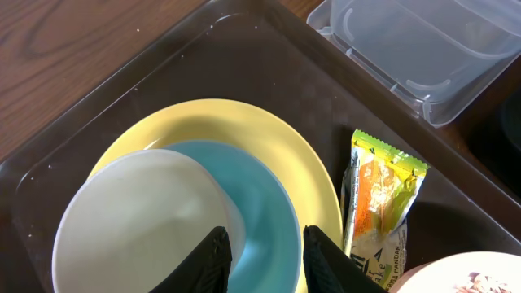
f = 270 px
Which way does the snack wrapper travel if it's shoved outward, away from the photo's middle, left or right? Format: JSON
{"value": "right"}

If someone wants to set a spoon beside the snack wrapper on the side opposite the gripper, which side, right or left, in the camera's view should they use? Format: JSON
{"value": "right"}

